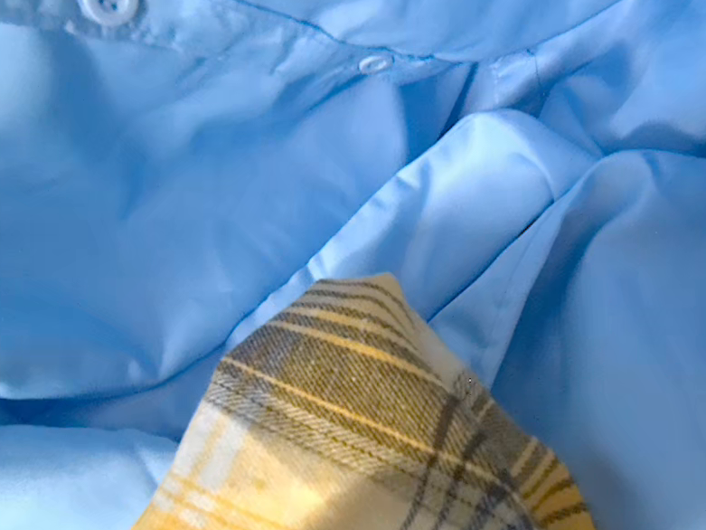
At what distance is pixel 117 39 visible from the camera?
0.149 metres

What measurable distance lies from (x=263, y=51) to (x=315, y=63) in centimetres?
1.9

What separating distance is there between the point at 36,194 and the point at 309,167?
0.273ft

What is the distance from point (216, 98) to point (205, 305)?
0.216 feet

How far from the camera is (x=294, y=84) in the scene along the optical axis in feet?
0.640

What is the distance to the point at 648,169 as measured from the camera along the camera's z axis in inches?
6.88

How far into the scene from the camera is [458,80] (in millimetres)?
236

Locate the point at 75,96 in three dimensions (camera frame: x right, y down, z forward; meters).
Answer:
(-0.067, -0.038, 0.167)

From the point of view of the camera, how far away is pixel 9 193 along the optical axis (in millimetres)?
178

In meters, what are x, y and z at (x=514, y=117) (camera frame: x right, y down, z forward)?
(0.058, -0.048, 0.212)

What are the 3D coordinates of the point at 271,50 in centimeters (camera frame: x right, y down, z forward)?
(-1.9, -5.1, 17.0)

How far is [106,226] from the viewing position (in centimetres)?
20.0

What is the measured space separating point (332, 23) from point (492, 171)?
72mm

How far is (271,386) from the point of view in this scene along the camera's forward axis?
0.140 meters

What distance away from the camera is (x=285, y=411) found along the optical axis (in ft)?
0.448

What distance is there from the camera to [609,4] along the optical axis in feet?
0.667

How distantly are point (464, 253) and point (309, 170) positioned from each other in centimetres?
6.2

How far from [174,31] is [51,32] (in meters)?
0.025
